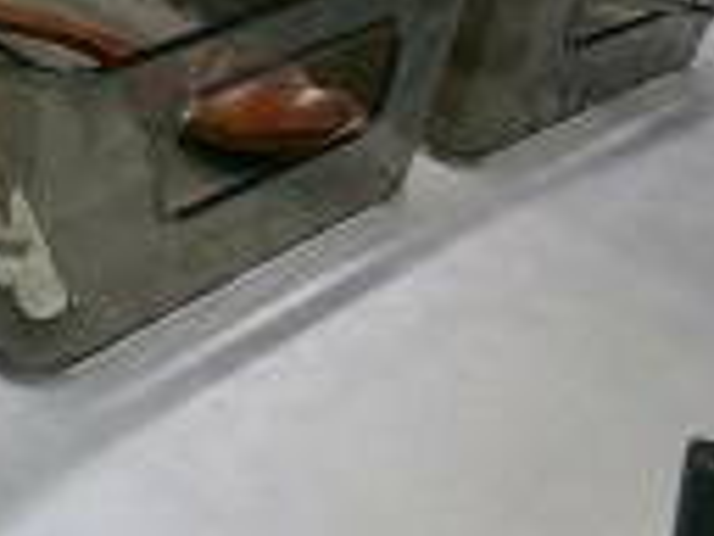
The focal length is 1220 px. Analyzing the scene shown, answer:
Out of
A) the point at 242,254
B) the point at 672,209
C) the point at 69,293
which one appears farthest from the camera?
the point at 672,209

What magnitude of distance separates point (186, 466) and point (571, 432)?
95 mm

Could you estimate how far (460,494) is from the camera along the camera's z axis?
10.62 inches

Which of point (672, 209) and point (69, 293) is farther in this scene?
point (672, 209)

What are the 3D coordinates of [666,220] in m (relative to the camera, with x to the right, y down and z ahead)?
(0.090, -0.013, 0.392)

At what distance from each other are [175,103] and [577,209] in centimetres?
17.0

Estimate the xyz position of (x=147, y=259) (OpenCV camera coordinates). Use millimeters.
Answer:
(-47, -2, 272)

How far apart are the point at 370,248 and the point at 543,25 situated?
0.286 ft

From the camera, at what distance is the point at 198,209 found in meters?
0.282

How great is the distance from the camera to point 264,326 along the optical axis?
0.993 ft

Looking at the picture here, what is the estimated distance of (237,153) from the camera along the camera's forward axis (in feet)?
1.186

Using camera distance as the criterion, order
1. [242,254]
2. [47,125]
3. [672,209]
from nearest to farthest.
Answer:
[47,125], [242,254], [672,209]

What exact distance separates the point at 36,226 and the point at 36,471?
2.01 inches

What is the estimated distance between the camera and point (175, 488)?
0.250 meters

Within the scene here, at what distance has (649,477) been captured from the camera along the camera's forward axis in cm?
29.1

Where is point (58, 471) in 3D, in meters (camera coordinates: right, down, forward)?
(-0.062, 0.042, 0.245)

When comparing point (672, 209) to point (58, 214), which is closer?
point (58, 214)

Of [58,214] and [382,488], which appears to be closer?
[58,214]

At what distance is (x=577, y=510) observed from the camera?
0.275m

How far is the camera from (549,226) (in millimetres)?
375

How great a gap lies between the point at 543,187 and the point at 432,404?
12.1 centimetres

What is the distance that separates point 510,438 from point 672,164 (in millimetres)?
164

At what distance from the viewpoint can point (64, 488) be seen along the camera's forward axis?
24.2 cm
